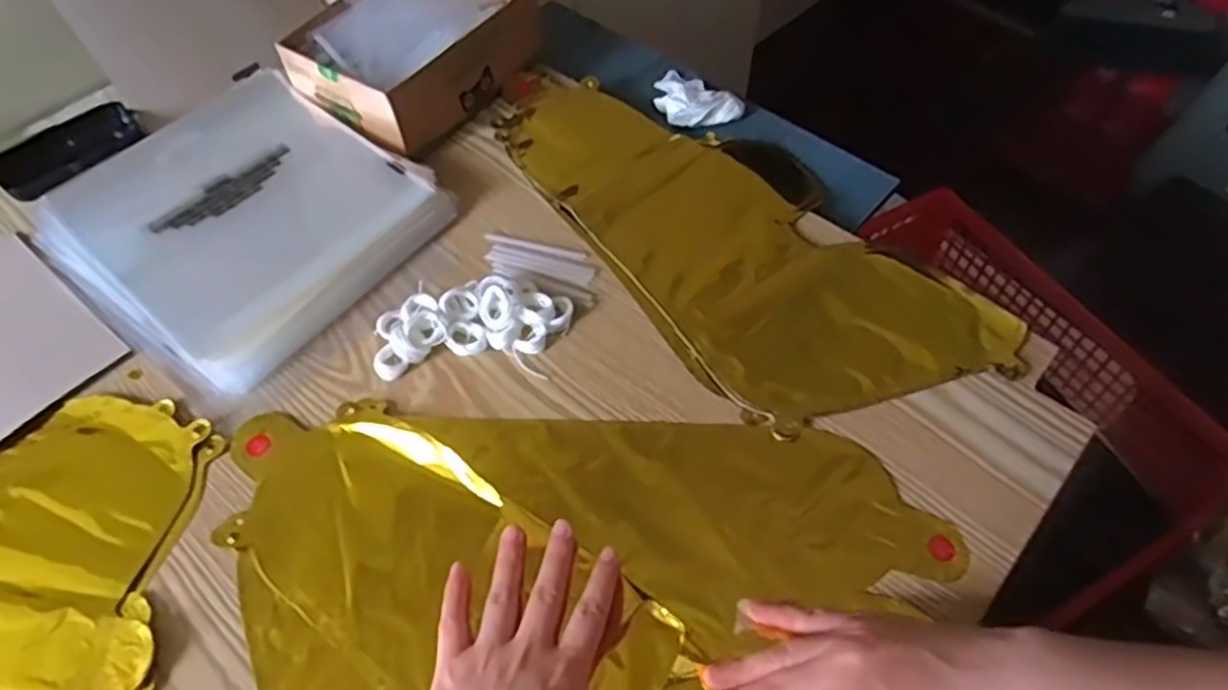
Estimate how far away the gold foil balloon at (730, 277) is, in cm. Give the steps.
Edge pixels: (527, 78), (1026, 371)
True size ≈ 43.3 cm
Size in pixels = sqrt((1026 - 527)^2 + (371 - 78)^2) = 579 px
Focal length ≈ 780 px
Depth = focal length * true size / size in pixels = 780 * 43.3 / 579 = 58.3 cm
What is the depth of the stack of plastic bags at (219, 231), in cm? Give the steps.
Edge pixels: (110, 315), (341, 123)
True size ≈ 22.2 cm
Size in pixels = sqrt((341 - 110)^2 + (315 - 123)^2) = 300 px
Depth = focal length * true size / size in pixels = 780 * 22.2 / 300 = 57.7 cm
